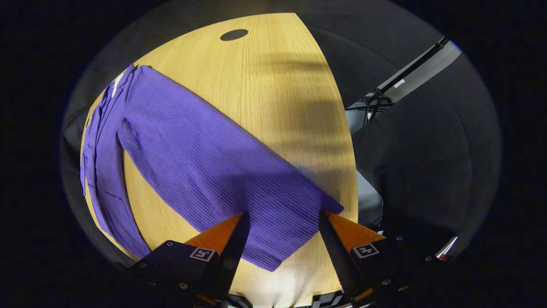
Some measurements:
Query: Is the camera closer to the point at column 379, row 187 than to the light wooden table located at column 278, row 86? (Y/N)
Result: N
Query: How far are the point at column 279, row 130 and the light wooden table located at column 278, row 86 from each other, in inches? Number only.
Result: 2.5
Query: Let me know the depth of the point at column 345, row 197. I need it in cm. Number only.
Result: 13.8
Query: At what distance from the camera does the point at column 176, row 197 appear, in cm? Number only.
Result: 14.5
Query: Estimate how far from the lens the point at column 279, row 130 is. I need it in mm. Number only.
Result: 152
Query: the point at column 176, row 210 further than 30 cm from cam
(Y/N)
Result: N
